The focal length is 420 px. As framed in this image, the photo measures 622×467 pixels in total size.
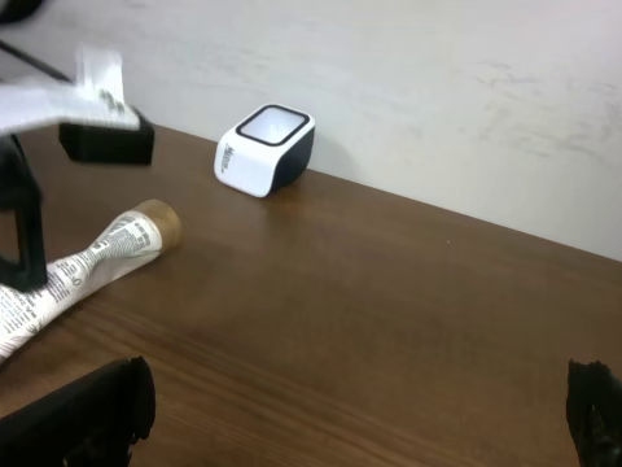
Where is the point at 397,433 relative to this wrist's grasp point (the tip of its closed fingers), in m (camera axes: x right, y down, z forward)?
(0.049, 0.099, 0.180)

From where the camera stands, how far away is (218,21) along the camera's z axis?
606 millimetres

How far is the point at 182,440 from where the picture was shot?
0.255m

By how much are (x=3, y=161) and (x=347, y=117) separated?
45.6 cm

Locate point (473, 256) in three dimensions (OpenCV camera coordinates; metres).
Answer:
(0.197, 0.028, 0.493)

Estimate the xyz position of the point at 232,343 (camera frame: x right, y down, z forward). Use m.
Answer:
(-0.059, 0.084, 0.328)

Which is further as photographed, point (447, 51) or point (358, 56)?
point (358, 56)

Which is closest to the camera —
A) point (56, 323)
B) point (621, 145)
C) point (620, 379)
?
point (56, 323)

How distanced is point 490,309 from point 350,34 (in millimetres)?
386

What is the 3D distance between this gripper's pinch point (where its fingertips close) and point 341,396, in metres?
0.217

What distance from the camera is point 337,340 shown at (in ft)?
1.124

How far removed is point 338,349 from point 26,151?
48.4cm

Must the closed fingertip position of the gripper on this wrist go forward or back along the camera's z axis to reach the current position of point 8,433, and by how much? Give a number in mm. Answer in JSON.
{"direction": "back", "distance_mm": 28}

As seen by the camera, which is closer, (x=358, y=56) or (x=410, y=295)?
(x=410, y=295)

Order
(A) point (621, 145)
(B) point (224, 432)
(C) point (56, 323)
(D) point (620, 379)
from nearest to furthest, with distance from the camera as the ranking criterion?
(B) point (224, 432) → (C) point (56, 323) → (D) point (620, 379) → (A) point (621, 145)

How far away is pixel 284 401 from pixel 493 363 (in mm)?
180

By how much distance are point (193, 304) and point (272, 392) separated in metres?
0.109

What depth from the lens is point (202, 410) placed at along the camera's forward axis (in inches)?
10.78

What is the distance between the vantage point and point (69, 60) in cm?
72.6

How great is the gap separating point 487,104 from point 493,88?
0.065 ft

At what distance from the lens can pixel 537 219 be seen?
0.559 meters

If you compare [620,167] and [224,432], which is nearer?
[224,432]

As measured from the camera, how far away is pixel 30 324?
0.300 meters

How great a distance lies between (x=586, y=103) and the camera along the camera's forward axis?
0.474 metres

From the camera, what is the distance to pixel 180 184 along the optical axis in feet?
1.783

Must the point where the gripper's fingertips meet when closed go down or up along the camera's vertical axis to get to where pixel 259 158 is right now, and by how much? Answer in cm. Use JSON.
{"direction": "up", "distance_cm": 12.5}

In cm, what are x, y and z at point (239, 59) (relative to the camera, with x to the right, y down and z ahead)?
(-10.3, -25.3, 61.8)
